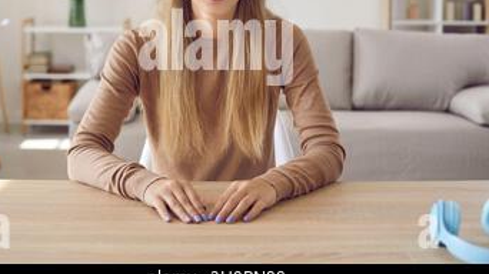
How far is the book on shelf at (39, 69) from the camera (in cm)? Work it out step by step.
Endpoints: (26, 68), (49, 69)
Physical size ≈ 14.1 cm
Size in the image = sqrt((49 - 26)^2 + (69 - 68)^2) = 23 px
Focal length ≈ 800 px
Depth = focal length * physical size / size in the image = 800 * 14.1 / 23 = 490.4 cm
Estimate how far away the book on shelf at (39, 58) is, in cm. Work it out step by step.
Endpoints: (27, 57), (52, 57)
Physical size ≈ 15.3 cm
Size in the image = 52 - 27 = 25 px
Depth = focal length * physical size / size in the image = 800 * 15.3 / 25 = 489.6 cm
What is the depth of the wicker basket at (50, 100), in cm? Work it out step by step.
Endpoints: (23, 93), (75, 93)
Physical size ≈ 32.7 cm
Size in the image = 75 - 23 = 52 px
Depth = focal length * physical size / size in the image = 800 * 32.7 / 52 = 503.1 cm
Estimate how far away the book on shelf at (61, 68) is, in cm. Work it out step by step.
Endpoints: (48, 67), (75, 68)
Physical size ≈ 16.9 cm
Size in the image = sqrt((75 - 48)^2 + (68 - 67)^2) = 27 px
Depth = focal length * physical size / size in the image = 800 * 16.9 / 27 = 500.7 cm
